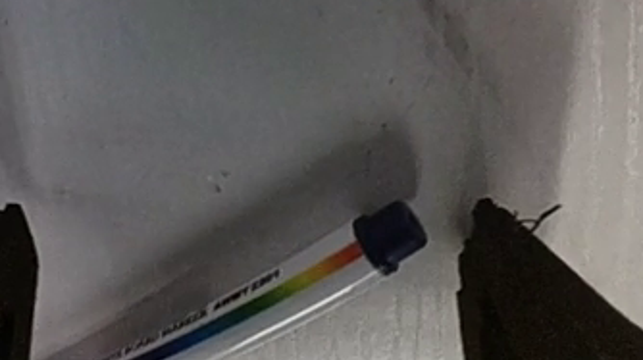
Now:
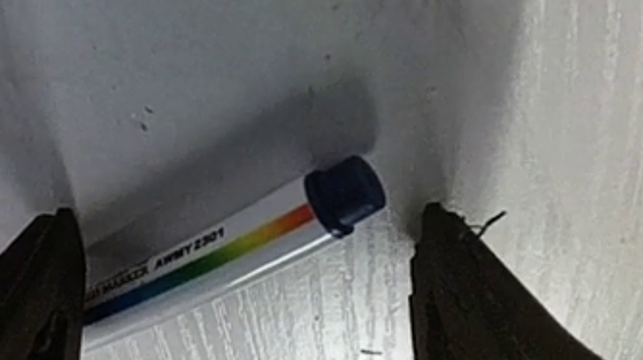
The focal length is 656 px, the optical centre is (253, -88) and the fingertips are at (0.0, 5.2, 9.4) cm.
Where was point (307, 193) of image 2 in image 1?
[355, 233]
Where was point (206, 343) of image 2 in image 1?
out of view
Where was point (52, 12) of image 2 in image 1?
[142, 84]
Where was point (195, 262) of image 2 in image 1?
[251, 302]
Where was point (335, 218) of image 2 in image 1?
[382, 255]
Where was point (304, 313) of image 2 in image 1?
out of view
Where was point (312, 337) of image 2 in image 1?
out of view
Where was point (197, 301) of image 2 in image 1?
[252, 341]
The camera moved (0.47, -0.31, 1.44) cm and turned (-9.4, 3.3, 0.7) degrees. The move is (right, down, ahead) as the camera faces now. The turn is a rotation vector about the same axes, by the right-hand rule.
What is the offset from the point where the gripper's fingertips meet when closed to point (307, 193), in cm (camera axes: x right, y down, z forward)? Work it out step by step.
Same point in image 1: (355, 233)
Lens distortion: too large to triangulate
Depth by eye ≈ 8.5 cm
Right of the camera ≈ 0.7 cm
Down from the camera ≈ 3.9 cm
From the fingertips = (right, down, depth) - fingertips = (0.7, 3.9, 8.5) - (0.0, 5.2, 9.4) = (0.7, -1.3, -0.9) cm
Between the fingers? maybe
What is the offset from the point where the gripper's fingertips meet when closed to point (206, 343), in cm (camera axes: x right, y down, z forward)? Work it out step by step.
Same point in image 1: out of view, so can't triangulate
Depth by eye ≈ 10.7 cm
Right of the camera ≈ -0.9 cm
Down from the camera ≈ 8.2 cm
From the fingertips = (right, down, depth) - fingertips = (-0.9, 8.2, 10.7) - (0.0, 5.2, 9.4) = (-0.9, 3.0, 1.3) cm
Between the fingers? no
